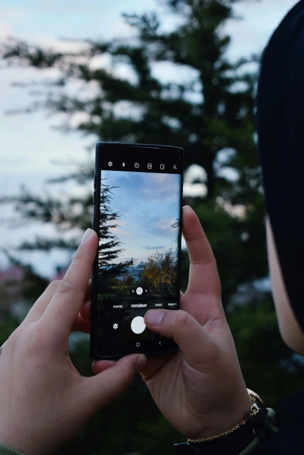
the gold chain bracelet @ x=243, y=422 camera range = 19.2 inches
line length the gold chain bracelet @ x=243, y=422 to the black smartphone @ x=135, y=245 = 5.9 inches
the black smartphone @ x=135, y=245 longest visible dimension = 6.3 inches
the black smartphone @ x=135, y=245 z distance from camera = 20.0 inches
